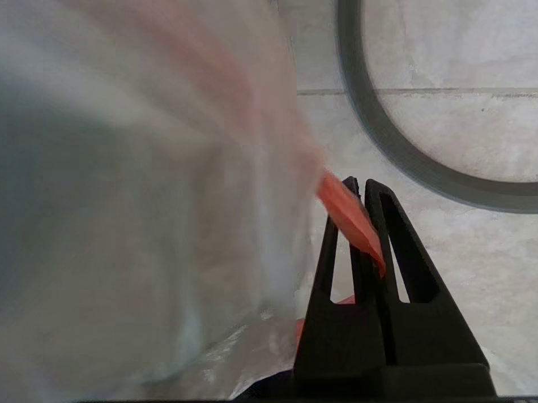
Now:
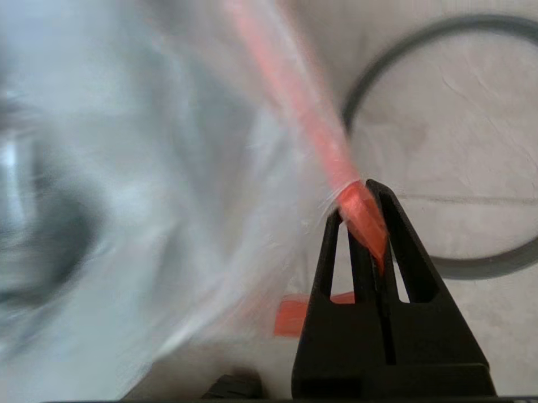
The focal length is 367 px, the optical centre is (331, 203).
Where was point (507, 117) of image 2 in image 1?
out of view
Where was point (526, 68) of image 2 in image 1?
out of view
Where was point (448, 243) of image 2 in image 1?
[513, 161]
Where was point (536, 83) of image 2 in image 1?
out of view
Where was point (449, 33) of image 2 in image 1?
out of view
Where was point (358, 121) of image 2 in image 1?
out of view
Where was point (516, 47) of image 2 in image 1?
out of view
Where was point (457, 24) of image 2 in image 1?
out of view
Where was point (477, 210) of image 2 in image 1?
out of view
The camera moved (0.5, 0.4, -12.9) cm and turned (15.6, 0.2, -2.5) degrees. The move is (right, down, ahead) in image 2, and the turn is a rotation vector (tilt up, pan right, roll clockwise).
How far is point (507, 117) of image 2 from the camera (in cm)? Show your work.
Match in image 1: out of view, so can't triangulate
Estimated depth ~ 33.1 cm
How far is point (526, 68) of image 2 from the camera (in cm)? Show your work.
Match in image 1: out of view, so can't triangulate
Estimated depth ~ 31.3 cm
